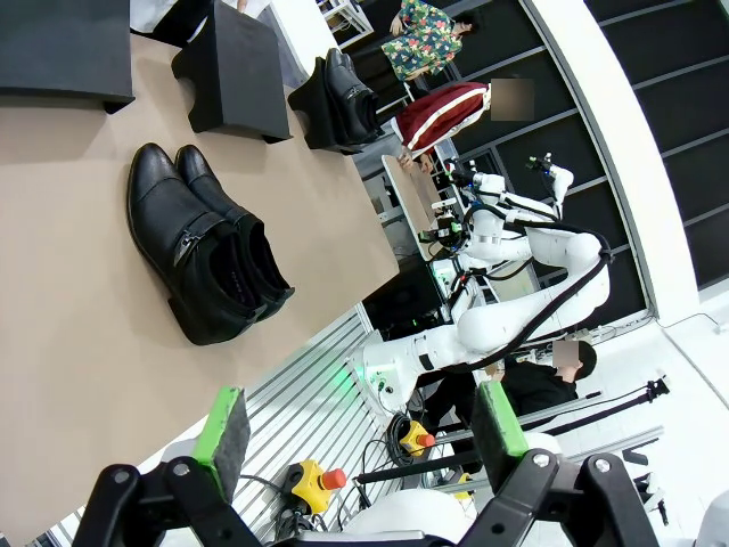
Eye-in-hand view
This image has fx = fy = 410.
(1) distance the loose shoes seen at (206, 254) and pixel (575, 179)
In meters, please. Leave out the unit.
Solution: 4.63
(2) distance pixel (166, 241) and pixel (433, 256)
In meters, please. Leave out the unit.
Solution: 1.89
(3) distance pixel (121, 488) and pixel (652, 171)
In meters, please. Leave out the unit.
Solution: 4.90
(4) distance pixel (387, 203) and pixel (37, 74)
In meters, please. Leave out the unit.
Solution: 2.39
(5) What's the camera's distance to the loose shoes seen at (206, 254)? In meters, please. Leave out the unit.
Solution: 0.44
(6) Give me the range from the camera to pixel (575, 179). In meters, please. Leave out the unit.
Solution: 4.14
